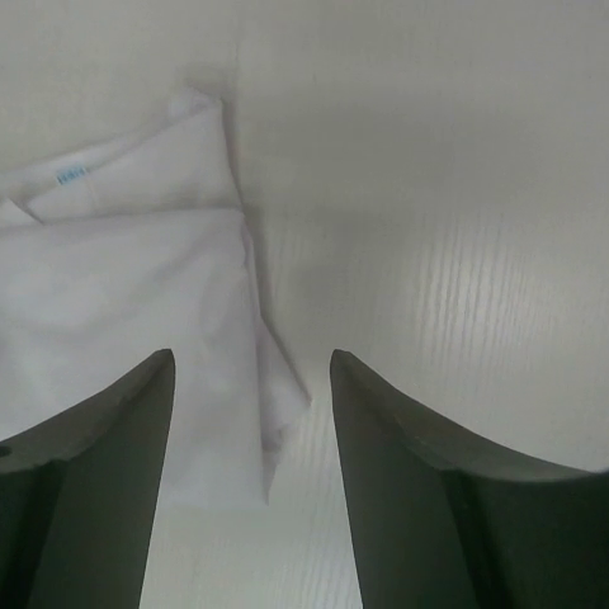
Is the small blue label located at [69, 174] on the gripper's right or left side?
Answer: With the gripper as reference, the small blue label located at [69, 174] sits to the left.
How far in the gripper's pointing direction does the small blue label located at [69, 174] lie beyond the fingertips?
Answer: For the fingertips to be even with the small blue label located at [69, 174], the arm must advance 180mm.
